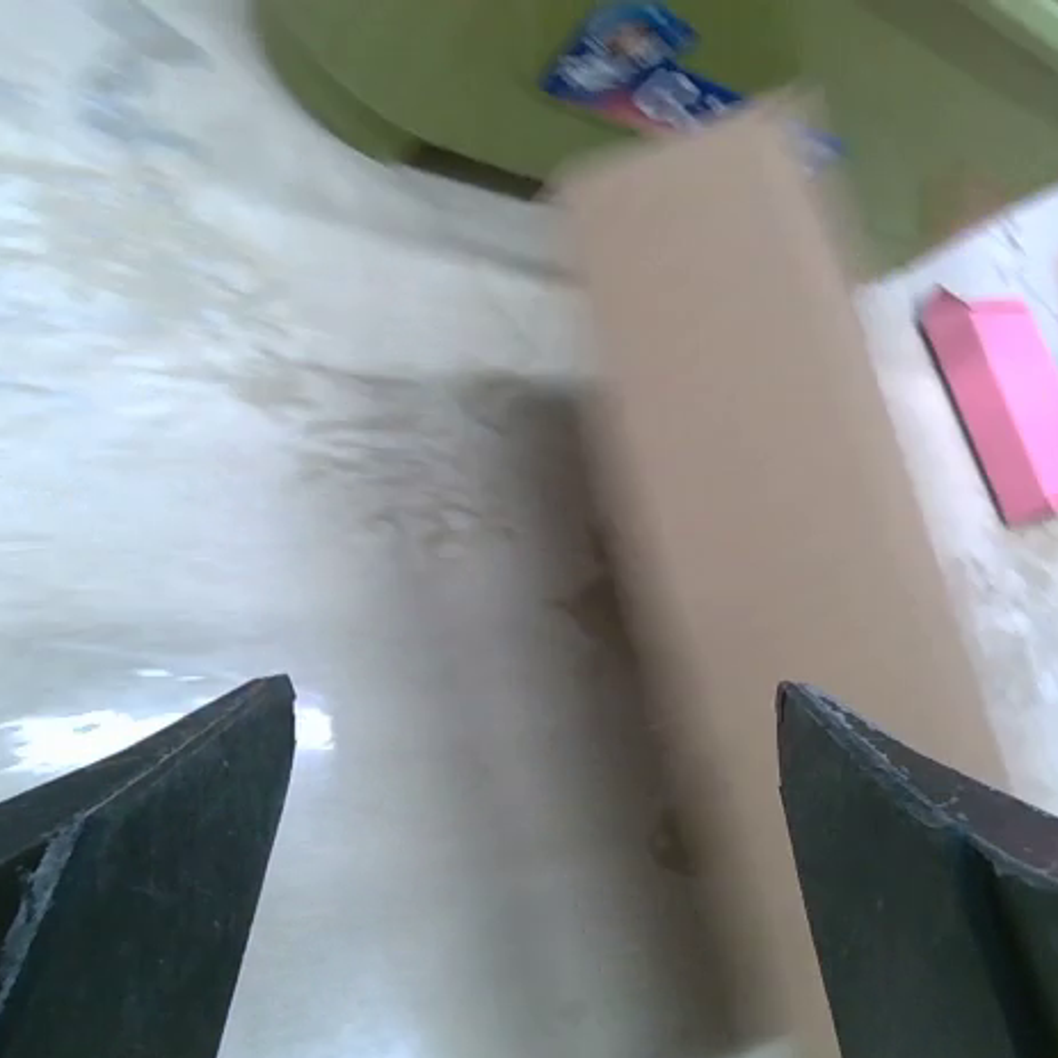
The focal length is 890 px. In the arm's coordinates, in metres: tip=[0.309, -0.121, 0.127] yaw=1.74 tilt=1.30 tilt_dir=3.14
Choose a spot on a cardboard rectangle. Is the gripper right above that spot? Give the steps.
Cardboard rectangle: pixel (778, 558)
Spot straight below the gripper: (311, 790)
Gap right in the image ≈ 0.074 m
Gap up in the image ≈ 0.049 m
Image right, in the arm's axes = (cos(yaw), sin(yaw)) = (cos(1.74), sin(1.74)) = (-0.168, 0.986)
Image up, in the arm's axes = (-sin(yaw), cos(yaw)) = (-0.986, -0.168)
Move = gap right * image right + gap up * image up = 0.074 * (-0.168, 0.986) + 0.049 * (-0.986, -0.168) = (-0.061, 0.065) m
New position = tip + move = (0.309, -0.121) + (-0.061, 0.065) = (0.248, -0.056) m
Length of the move = sqrt((-0.061)^2 + 0.065^2) = 0.089 m
Lined up (within 0.02 m)? 0.089 >= 0.02, so no
